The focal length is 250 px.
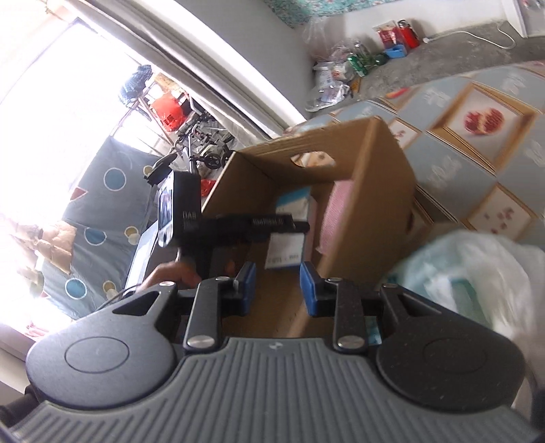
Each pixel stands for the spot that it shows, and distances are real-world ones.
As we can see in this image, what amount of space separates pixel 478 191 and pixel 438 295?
0.177 metres

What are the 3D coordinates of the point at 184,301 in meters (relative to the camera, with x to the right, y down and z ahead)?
(-0.033, 0.033, 0.083)

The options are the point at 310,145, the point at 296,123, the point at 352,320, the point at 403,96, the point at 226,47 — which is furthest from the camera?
the point at 296,123

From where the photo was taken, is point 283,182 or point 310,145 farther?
point 283,182

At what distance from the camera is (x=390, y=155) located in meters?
0.244

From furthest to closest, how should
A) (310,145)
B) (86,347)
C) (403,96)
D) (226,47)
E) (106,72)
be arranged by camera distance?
(106,72), (226,47), (403,96), (310,145), (86,347)

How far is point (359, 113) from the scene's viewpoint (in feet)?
1.502

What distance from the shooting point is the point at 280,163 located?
42.0cm

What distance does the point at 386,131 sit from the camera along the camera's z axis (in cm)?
23.8

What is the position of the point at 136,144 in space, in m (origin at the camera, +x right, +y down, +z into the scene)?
(-1.351, -0.625, 2.153)

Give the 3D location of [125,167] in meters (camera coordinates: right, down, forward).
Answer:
(-1.373, -0.374, 2.020)

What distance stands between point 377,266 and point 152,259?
4.002 feet

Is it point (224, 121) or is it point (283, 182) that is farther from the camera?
point (224, 121)

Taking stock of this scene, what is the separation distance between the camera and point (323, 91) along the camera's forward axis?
57.28 inches

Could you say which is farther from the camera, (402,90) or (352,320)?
(402,90)

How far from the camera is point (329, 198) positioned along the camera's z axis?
0.363 meters

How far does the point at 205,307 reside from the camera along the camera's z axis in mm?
72

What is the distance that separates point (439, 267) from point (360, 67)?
1.532 meters

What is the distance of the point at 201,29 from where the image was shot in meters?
1.090

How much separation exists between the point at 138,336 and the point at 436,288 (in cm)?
16.5

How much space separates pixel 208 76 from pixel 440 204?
1.449 meters

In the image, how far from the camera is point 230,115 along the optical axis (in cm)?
154.4

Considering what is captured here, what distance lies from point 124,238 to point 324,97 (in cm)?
201.0
